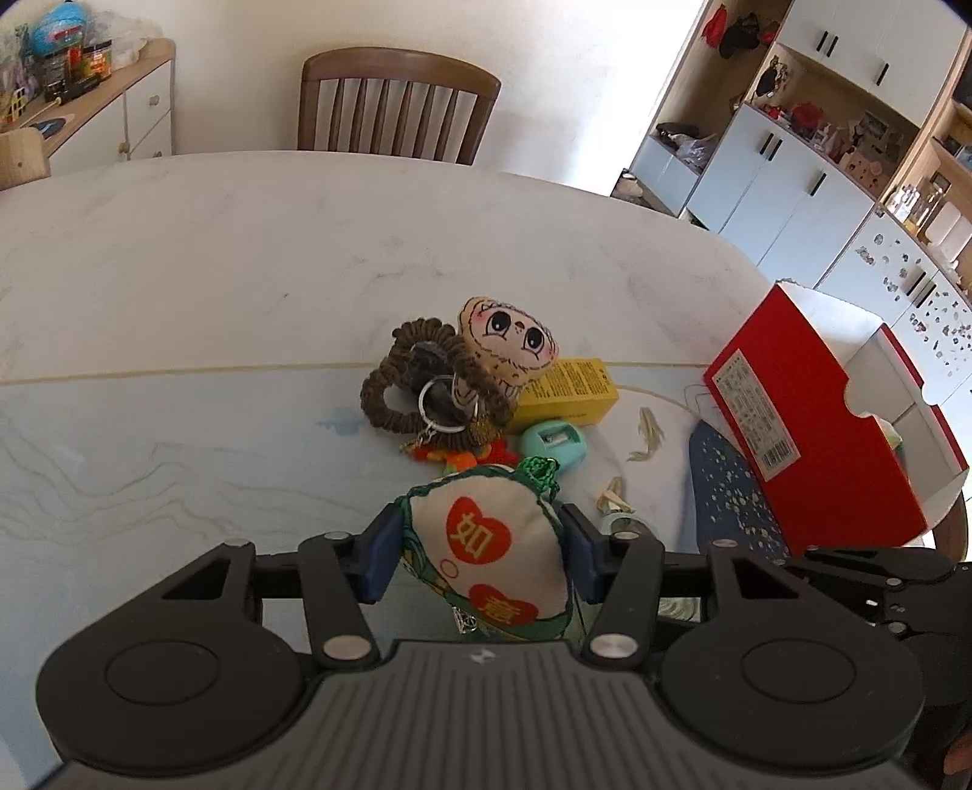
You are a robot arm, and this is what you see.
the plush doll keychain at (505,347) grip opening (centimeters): 7.1
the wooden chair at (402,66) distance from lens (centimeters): 79.9
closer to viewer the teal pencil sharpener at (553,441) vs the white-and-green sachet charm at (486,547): white-and-green sachet charm
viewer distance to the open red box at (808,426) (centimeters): 26.1
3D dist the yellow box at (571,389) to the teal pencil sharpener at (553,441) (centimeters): 3.3
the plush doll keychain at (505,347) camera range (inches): 8.6
